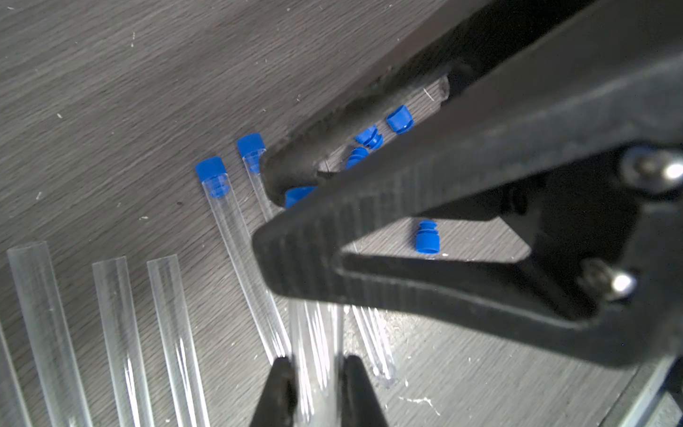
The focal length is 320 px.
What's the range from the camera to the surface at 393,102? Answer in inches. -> Around 3 inches
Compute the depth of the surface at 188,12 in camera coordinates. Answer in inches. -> Around 7 inches
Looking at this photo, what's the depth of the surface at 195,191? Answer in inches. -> Around 7 inches
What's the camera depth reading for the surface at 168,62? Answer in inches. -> Around 7 inches
